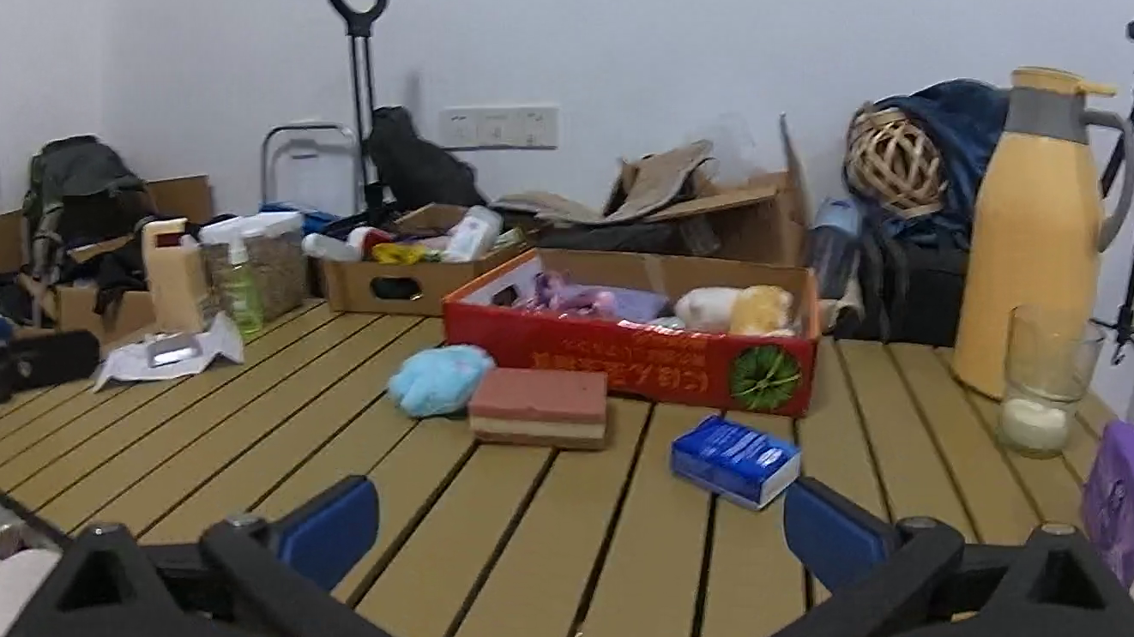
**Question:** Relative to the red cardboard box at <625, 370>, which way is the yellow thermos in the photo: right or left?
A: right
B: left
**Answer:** A

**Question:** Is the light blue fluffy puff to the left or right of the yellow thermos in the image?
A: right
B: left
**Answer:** B

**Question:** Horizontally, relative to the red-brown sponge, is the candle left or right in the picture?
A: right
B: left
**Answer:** A

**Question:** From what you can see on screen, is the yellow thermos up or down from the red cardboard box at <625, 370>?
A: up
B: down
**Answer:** A

